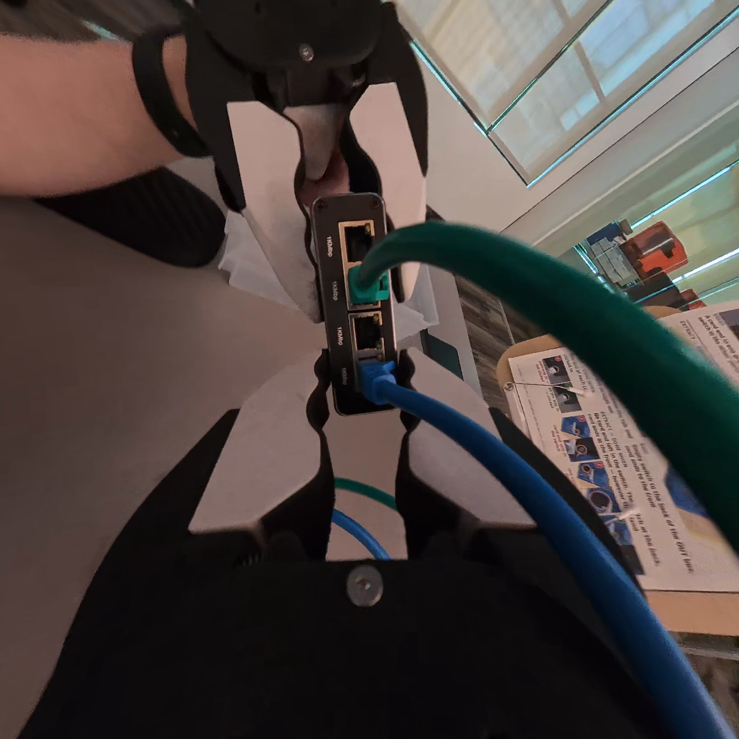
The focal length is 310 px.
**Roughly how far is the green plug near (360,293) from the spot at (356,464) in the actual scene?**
0.316 m

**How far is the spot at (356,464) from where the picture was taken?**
0.391 m

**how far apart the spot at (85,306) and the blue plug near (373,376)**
0.311 m

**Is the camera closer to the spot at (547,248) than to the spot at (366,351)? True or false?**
false

